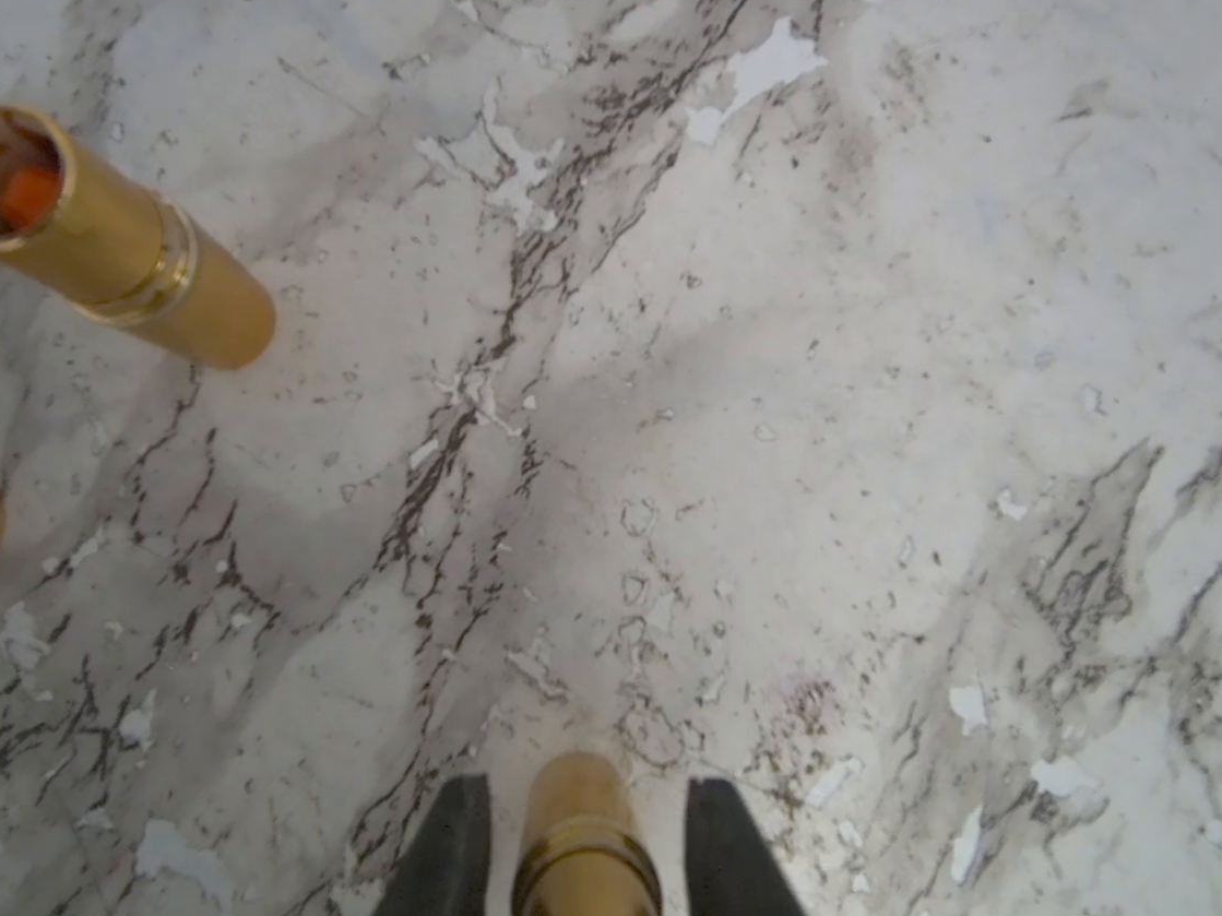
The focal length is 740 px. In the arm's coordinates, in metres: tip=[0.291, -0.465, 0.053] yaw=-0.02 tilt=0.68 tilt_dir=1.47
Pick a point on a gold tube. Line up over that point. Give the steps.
Gold tube: at (115, 249)
Going straight down, the gripper lands at: (569, 744)
Offset right in the picture ≈ -0.058 m
Offset up in the picture ≈ 0.066 m
Picture right, in the arm's axes = (cos(yaw), sin(yaw)) = (cos(-0.02), sin(-0.02)) = (1.000, -0.020)
Picture up, in the arm's axes = (-sin(yaw), cos(yaw)) = (0.020, 1.000)
Move = offset right × picture right + offset up × picture up = -0.058 × (1.000, -0.020) + 0.066 × (0.020, 1.000) = (-0.057, 0.067) m
Target = tip + move = (0.291, -0.465) + (-0.057, 0.067) = (0.234, -0.398) m
Distance to move = √((-0.057)² + 0.067²) = 0.088 m
Lined up before moving (within 0.02 m)? 0.088 ≥ 0.02, so no
